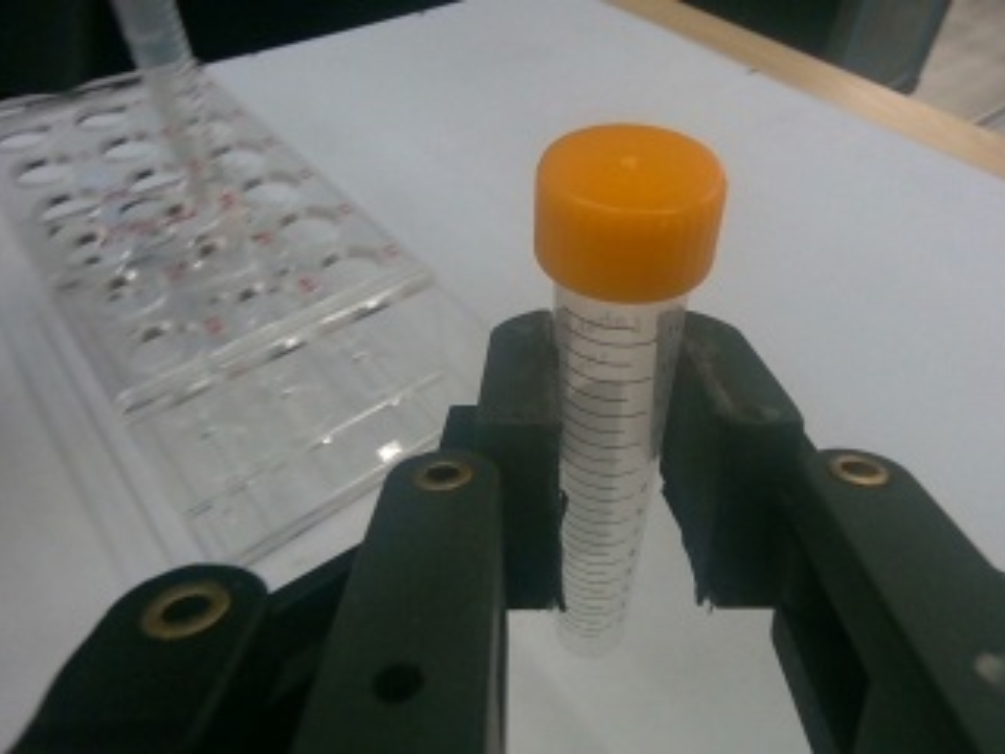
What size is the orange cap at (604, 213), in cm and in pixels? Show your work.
Real size ~ 1.8 cm
Edges: (538, 213), (720, 213)
Size in the image = 720 - 538 = 182 px
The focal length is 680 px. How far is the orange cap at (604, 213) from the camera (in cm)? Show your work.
Depth = focal length * real size / size in the image = 680 * 1.8 / 182 = 6.7 cm
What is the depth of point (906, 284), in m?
0.297
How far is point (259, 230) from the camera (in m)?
0.186
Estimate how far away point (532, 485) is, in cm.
7.7
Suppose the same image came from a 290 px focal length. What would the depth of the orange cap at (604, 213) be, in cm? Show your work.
Depth = focal length * real size / size in the image = 290 * 1.8 / 182 = 2.9 cm
